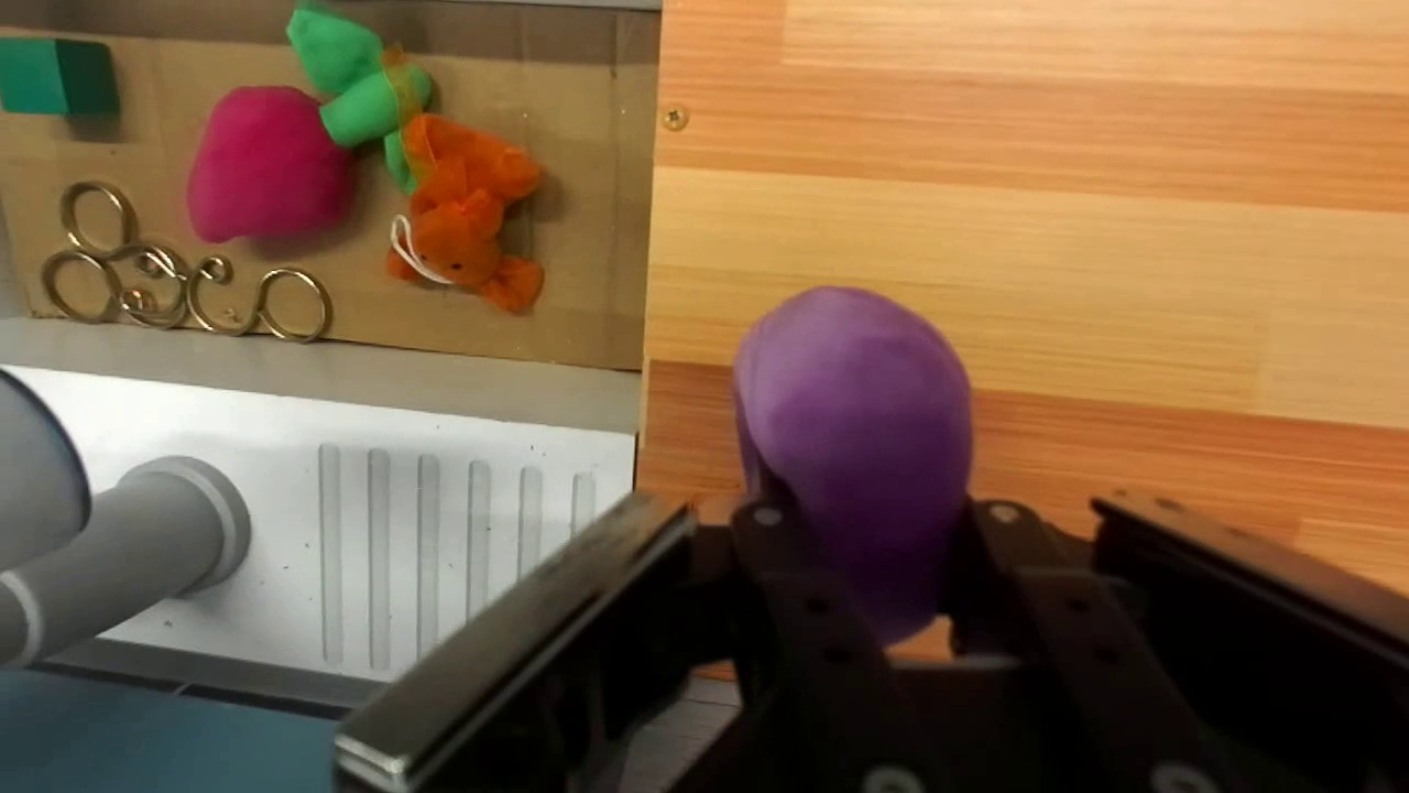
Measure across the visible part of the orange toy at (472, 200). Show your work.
Actual size ≈ 6.3 cm
Edges: (463, 286), (480, 133)
Size in the image = √((480 − 463)² + (286 − 133)²) = 154 px
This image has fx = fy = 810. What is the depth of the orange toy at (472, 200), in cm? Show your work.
Depth = focal length × actual size / size in the image = 810 × 6.3 / 154 = 33.1 cm
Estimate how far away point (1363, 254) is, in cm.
23.2
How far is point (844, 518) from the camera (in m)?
0.131
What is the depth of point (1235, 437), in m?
0.247
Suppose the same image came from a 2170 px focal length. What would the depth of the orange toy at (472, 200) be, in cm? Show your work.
Depth = focal length × actual size / size in the image = 2170 × 6.3 / 154 = 88.8 cm
